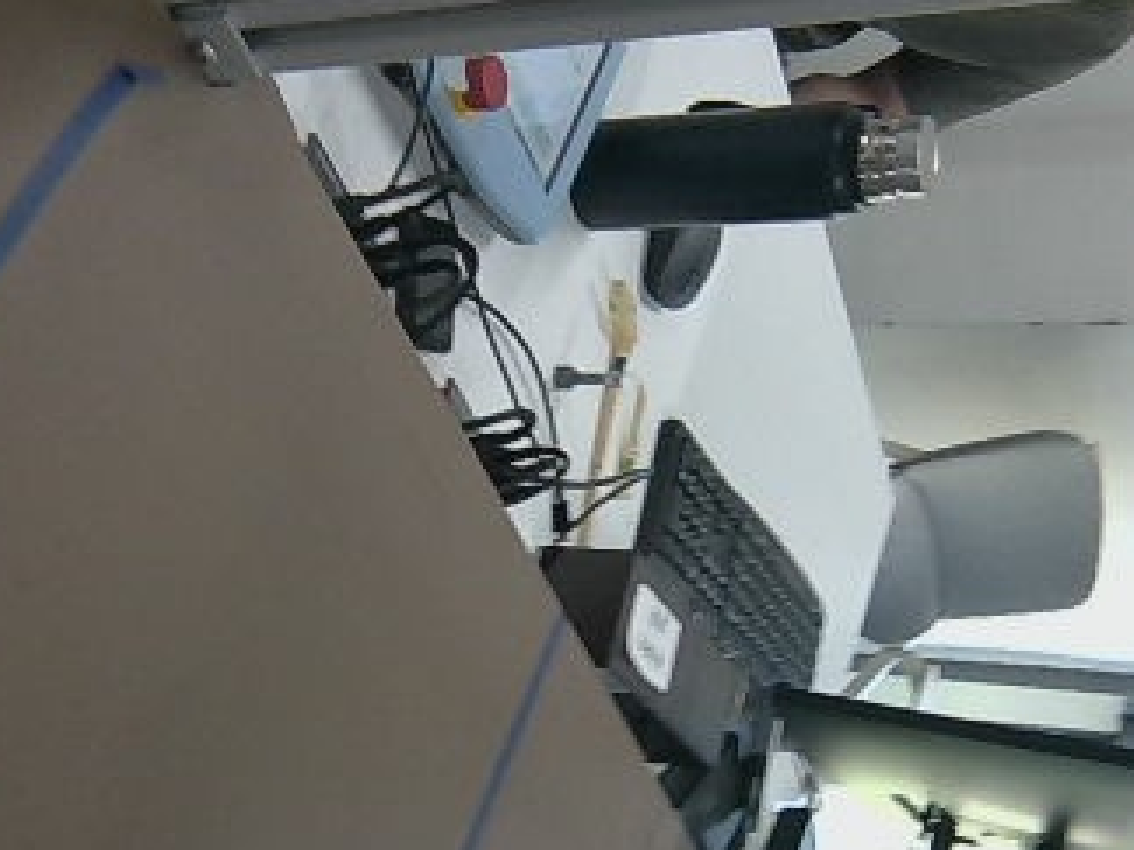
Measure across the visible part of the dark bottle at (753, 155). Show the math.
Physical size ≈ 6.7 cm
Edge pixels: (751, 110), (757, 222)
Size in pixels = sqrt((757 - 751)^2 + (222 - 110)^2) = 112 px
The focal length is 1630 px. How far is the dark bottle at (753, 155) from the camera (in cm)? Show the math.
Depth = focal length * physical size / size in pixels = 1630 * 6.7 / 112 = 97.5 cm
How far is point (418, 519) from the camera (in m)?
0.721
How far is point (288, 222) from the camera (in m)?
0.617
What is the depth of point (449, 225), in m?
0.877
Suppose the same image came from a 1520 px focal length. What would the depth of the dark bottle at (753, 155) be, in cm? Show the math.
Depth = focal length * physical size / size in pixels = 1520 * 6.7 / 112 = 90.9 cm
